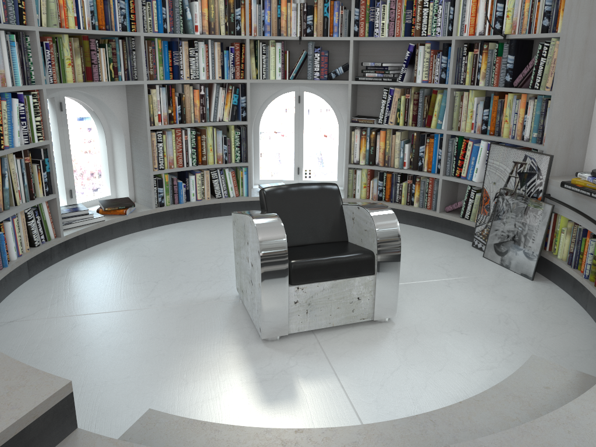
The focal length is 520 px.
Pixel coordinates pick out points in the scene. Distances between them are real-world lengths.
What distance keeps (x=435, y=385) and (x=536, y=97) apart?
236 centimetres

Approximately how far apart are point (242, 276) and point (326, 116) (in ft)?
92.7

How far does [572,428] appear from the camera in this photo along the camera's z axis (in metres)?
1.67

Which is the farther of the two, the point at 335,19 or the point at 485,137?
the point at 335,19

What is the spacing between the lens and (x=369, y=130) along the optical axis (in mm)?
4788

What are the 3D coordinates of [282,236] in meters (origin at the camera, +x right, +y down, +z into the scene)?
(-0.08, 0.15, 2.69)

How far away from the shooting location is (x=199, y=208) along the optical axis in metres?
4.85

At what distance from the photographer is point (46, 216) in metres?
3.73

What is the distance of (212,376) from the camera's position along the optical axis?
2494mm

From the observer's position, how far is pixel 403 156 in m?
4.69

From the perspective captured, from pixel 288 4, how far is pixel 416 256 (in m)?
2.48

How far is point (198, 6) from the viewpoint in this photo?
14.5 ft

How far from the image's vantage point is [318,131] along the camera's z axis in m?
30.7

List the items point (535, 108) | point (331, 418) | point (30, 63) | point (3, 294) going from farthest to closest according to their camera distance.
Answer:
point (535, 108) > point (30, 63) > point (3, 294) > point (331, 418)

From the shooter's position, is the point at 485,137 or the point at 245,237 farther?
the point at 485,137

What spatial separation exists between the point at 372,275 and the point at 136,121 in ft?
8.79

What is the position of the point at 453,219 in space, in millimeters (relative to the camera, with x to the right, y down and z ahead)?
(1348, 96, 4468)

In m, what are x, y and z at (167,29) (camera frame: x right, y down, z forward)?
(-1.10, -1.51, 4.35)

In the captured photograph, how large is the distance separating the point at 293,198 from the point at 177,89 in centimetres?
208

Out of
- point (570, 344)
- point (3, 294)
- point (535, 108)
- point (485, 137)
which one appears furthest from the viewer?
point (485, 137)

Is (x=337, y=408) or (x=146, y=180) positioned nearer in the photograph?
(x=337, y=408)

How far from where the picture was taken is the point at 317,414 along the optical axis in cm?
224

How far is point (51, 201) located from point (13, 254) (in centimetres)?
52
